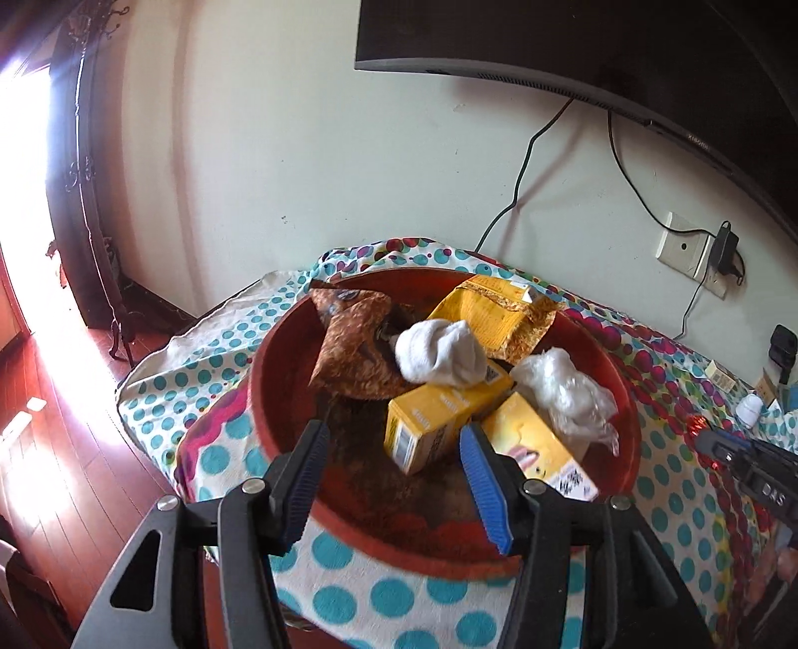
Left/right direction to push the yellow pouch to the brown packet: left.
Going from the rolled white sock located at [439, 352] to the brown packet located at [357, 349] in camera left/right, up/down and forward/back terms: 2.0 inches to the left, 0.0 inches up and 1.0 inches forward.
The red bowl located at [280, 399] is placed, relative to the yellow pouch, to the left in this shot.
